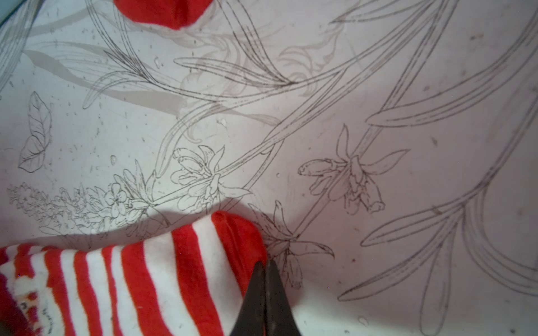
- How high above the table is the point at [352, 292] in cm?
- Approx. 0.0 centimeters.
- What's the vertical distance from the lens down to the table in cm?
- Approx. 9.6 centimeters.
